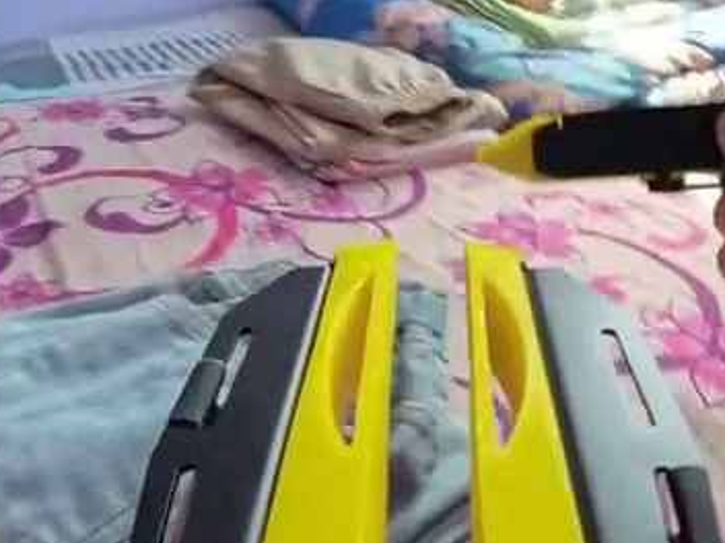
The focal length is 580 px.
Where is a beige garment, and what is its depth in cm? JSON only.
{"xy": [312, 101], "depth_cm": 72.2}
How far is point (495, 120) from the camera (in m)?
0.84
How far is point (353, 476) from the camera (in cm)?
7.5
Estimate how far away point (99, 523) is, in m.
0.27
